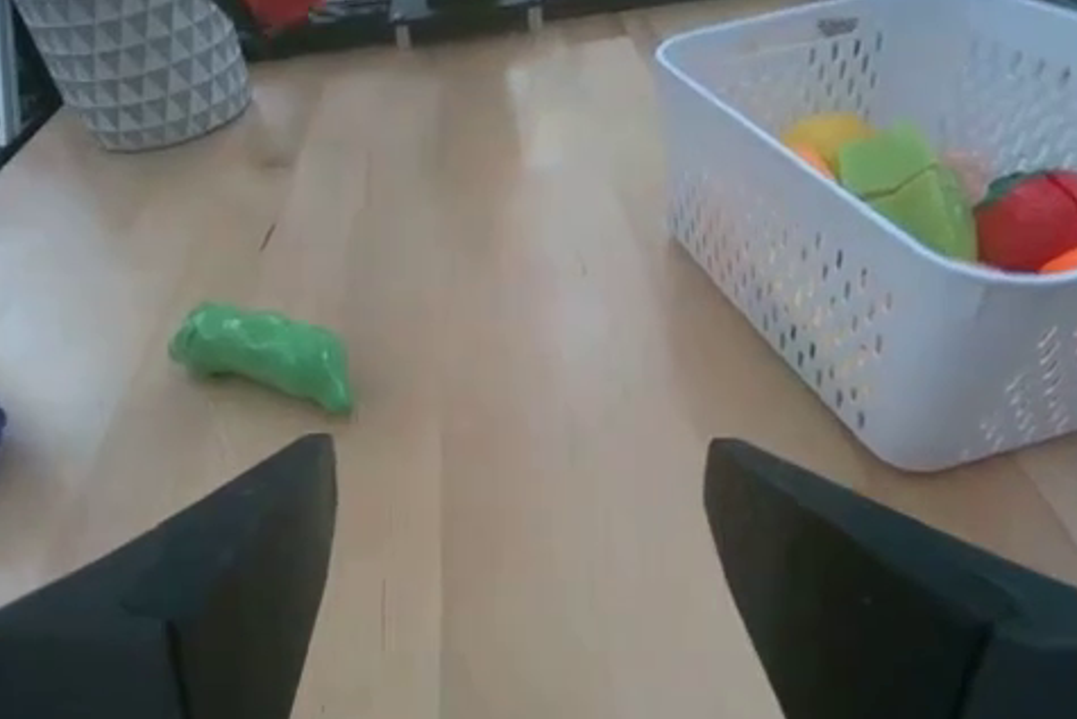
**What width must the gripper clear to close on the green toy vegetable located at [259, 345] (mm)? Just the number.**
28

**Camera distance of the green toy vegetable located at [259, 345] (mm)? Just the number.**
298

